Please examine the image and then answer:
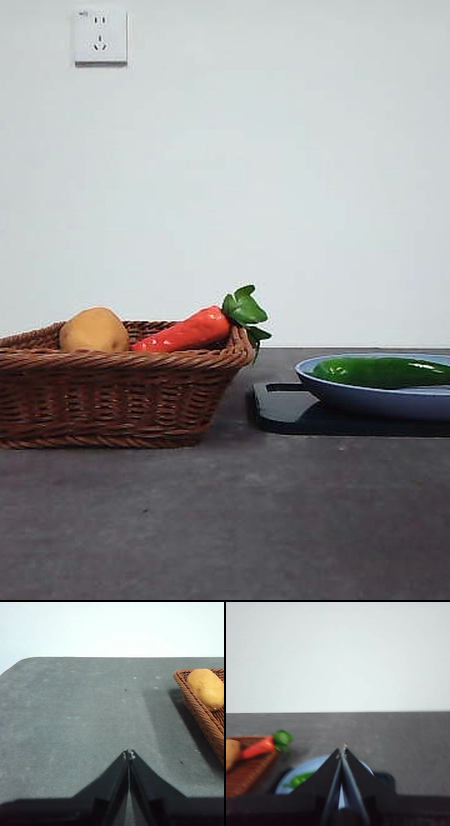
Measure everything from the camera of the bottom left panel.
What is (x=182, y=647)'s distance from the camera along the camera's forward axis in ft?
2.357

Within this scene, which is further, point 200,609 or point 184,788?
point 200,609

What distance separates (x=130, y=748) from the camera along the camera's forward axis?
12.76 inches

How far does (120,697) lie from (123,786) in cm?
37.1

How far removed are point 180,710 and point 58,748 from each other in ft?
0.796

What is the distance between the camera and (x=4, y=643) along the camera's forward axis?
0.708 meters

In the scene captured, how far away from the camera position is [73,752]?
1.049ft

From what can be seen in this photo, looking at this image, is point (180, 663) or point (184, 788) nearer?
point (184, 788)

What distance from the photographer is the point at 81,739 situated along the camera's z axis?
34.4cm

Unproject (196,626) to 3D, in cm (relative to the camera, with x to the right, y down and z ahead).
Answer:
(27.7, -28.9, 68.3)

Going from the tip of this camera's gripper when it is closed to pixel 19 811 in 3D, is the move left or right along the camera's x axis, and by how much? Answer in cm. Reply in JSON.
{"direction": "left", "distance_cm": 3.3}

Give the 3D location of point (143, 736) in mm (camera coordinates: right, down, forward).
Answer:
(53, 38, 348)

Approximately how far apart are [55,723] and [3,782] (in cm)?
13.3

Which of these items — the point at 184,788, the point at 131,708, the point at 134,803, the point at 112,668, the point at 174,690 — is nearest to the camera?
the point at 134,803

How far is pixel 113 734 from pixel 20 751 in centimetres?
14.2

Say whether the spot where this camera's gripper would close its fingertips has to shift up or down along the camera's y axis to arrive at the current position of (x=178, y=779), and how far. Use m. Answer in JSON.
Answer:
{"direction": "down", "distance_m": 0.058}

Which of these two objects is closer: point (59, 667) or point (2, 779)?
point (2, 779)

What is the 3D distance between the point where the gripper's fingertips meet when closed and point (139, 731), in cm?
23.2

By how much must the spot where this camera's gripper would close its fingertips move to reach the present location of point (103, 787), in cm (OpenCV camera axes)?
(-1.4, 0.3, -4.6)

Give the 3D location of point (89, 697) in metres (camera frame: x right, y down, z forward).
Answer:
(-0.049, -0.038, 0.474)

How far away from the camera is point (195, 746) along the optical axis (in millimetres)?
322

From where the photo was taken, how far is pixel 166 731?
35.9 cm

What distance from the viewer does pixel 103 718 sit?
1.306ft

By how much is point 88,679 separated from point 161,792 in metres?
0.506

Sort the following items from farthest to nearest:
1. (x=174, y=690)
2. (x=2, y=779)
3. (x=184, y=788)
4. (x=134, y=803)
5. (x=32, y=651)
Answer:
(x=32, y=651), (x=174, y=690), (x=2, y=779), (x=184, y=788), (x=134, y=803)

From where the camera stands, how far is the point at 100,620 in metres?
0.672

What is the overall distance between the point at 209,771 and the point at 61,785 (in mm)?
193
